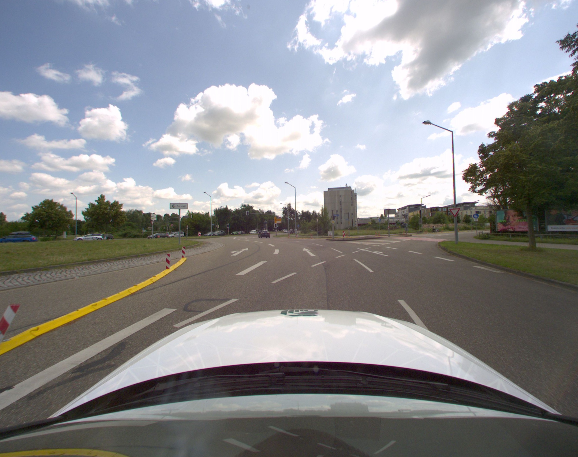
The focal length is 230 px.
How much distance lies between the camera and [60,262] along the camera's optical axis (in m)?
8.32

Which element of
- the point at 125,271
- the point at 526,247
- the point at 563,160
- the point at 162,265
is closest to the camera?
the point at 125,271

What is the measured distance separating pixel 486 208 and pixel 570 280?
93.6 ft

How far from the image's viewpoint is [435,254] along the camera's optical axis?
11.9m

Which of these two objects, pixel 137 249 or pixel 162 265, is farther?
pixel 137 249

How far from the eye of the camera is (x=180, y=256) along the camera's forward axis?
10886mm

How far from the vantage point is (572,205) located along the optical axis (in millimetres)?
20871

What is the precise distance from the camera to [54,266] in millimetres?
7928

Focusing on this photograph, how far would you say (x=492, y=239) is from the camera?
73.0 feet

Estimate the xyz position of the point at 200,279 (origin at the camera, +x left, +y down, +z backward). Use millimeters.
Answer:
(2437, 1401, -6401)

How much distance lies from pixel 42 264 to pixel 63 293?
4.25 meters

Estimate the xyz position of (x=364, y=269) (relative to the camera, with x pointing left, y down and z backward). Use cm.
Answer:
(-263, 141, -782)

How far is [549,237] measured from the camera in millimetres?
19433

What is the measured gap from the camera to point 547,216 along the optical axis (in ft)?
76.8

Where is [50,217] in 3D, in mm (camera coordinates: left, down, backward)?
(50288, -2299, -49727)

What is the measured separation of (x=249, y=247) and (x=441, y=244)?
48.7 ft

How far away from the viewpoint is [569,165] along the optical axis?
1165 centimetres

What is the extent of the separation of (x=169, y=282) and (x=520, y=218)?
35886 millimetres

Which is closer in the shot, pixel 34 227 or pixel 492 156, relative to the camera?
pixel 492 156

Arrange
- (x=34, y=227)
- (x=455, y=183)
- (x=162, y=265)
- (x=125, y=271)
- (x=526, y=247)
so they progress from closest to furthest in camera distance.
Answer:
(x=125, y=271), (x=162, y=265), (x=526, y=247), (x=455, y=183), (x=34, y=227)

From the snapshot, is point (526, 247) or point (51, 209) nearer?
point (526, 247)

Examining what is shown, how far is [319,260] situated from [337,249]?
5821mm

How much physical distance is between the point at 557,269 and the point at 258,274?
934cm
